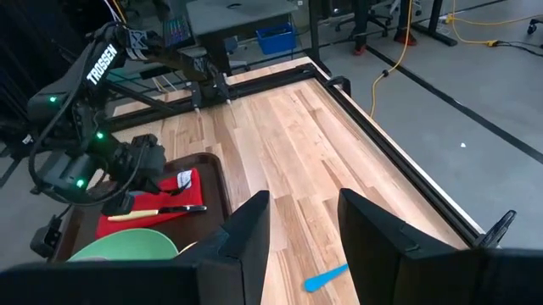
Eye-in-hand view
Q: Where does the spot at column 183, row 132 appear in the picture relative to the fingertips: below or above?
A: above
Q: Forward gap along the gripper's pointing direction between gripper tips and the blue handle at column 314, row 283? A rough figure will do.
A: 24 centimeters
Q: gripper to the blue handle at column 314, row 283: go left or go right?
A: right
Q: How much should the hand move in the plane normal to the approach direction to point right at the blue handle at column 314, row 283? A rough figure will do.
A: right: 5 centimeters; down: 29 centimeters
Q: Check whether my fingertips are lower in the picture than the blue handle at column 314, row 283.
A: no
